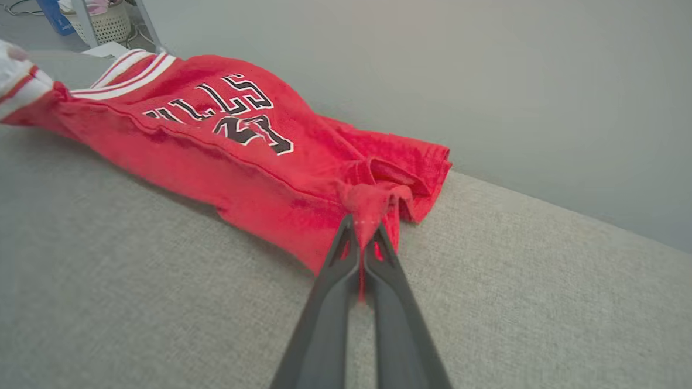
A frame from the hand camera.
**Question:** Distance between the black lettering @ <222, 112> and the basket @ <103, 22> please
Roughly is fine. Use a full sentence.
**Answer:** Measured in 3D, the distance from the black lettering @ <222, 112> to the basket @ <103, 22> is 1.46 metres.

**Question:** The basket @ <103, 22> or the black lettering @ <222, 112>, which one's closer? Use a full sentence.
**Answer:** In the comparison between the black lettering @ <222, 112> and the basket @ <103, 22>, the closer to the camera is the black lettering.

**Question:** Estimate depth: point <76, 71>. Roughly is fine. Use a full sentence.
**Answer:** Point <76, 71> sits 0.38 metres from the camera.

